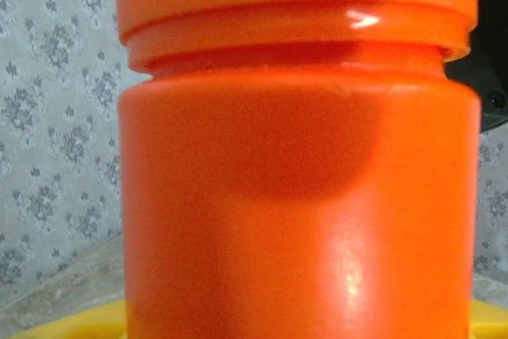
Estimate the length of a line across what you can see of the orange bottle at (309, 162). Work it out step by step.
Real size: about 4.8 cm
Edges: (122, 162), (475, 162)
Apparent size = 475 - 122 = 353 px
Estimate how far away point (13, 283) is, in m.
0.488
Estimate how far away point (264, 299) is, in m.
0.046
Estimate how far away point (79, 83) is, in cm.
49.8
